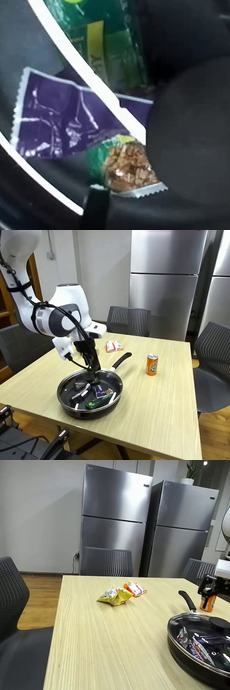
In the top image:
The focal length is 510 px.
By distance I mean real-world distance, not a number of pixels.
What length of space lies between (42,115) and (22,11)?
69 millimetres

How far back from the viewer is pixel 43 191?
307 millimetres

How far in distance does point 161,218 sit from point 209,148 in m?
0.15

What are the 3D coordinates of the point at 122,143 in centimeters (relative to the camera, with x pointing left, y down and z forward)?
(-0.5, 1.6, 28.0)

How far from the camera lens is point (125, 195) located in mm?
300

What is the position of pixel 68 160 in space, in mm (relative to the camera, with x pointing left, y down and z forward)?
(27, 26, 300)

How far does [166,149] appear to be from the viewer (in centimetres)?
16.8

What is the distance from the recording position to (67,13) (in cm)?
24.7

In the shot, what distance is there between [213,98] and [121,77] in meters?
0.10

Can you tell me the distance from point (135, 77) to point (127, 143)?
39mm

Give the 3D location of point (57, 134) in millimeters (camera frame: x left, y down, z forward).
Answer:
(25, 9, 234)

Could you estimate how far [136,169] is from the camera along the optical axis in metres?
0.29

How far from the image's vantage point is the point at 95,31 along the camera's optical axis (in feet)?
0.82

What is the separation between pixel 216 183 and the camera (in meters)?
0.17

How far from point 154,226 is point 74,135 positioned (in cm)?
10.6

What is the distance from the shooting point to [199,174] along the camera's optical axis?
0.17 metres

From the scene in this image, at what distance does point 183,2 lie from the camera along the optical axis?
267 mm
